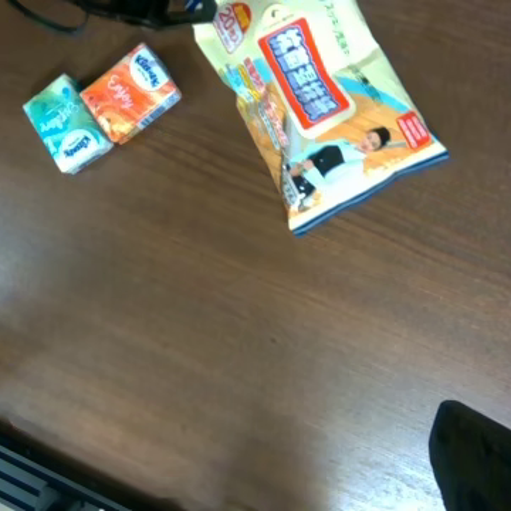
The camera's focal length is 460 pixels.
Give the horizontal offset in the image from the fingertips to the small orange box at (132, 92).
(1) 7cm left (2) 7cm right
1
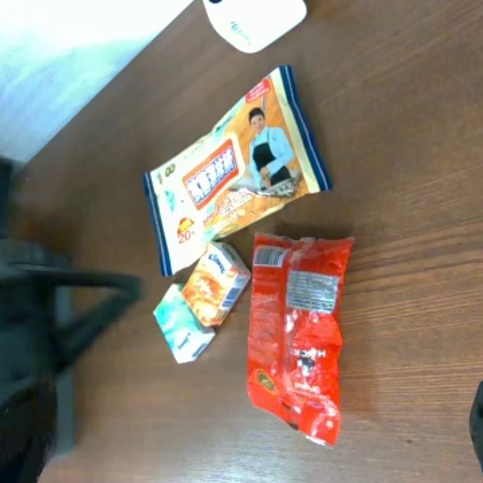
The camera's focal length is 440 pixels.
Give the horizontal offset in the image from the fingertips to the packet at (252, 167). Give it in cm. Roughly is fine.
1cm left
